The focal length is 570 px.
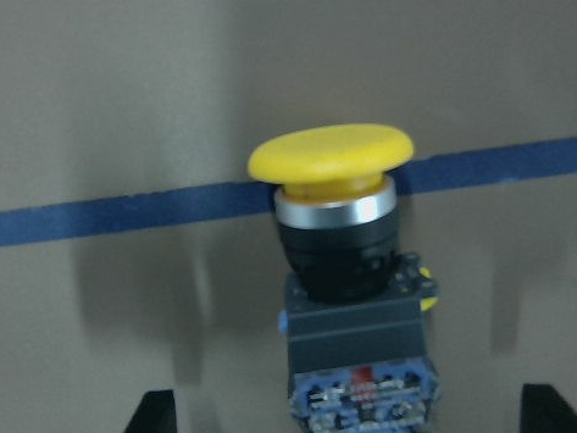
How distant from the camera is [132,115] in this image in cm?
14.8

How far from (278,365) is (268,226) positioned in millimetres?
42

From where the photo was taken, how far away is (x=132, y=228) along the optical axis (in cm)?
15.6

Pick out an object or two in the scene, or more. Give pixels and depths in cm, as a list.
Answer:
- yellow-capped push-button [332,165]: 11.9 cm

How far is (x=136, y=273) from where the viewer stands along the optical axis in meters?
0.159

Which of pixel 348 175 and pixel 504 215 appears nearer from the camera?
pixel 348 175

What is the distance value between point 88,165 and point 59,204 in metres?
0.014

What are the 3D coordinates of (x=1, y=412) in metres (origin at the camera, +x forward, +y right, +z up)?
(0.169, -0.084, -0.057)

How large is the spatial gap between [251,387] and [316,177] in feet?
0.251

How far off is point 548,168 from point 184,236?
10.1 cm

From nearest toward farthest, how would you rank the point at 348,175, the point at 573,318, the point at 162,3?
1. the point at 348,175
2. the point at 162,3
3. the point at 573,318

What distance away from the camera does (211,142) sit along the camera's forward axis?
5.91 inches

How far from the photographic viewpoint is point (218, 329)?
16.3 cm

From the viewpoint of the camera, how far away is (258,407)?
169mm

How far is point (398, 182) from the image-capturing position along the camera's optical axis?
0.501ft

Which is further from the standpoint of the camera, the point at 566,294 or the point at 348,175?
the point at 566,294

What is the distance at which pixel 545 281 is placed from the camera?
0.160 m

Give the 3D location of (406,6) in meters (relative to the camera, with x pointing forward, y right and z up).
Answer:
(0.142, 0.030, 0.053)
